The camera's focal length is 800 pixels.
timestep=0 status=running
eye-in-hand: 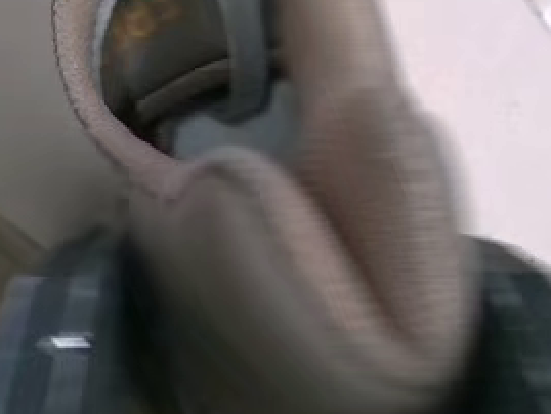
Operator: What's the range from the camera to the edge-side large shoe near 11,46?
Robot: About 98 mm.
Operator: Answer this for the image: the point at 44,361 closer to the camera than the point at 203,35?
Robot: Yes.
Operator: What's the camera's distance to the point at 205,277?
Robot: About 71 mm.
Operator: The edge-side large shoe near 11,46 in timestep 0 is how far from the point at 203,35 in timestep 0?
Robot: About 24 mm.
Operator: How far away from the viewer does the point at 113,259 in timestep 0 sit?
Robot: About 81 mm.
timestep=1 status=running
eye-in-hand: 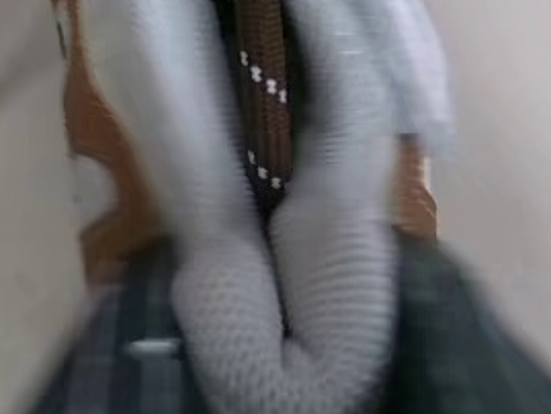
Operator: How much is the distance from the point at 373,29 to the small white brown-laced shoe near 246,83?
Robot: About 15 mm.
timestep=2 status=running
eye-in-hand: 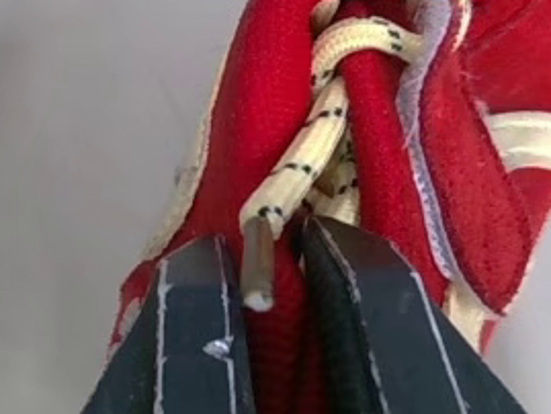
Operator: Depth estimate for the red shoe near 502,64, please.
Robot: About 130 mm.
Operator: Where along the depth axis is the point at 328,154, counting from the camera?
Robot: About 101 mm.
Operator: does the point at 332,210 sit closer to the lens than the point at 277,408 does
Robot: No.
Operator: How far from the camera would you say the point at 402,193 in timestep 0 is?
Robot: About 71 mm.
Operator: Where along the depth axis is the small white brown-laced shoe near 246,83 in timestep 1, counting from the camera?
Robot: About 80 mm.
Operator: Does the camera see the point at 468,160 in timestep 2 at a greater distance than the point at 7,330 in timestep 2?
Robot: No.
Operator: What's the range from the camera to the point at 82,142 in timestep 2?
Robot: About 169 mm.
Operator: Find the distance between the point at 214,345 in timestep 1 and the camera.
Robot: About 70 mm.
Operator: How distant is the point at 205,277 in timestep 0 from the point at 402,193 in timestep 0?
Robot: About 19 mm.
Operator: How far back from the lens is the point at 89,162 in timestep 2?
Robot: About 167 mm.
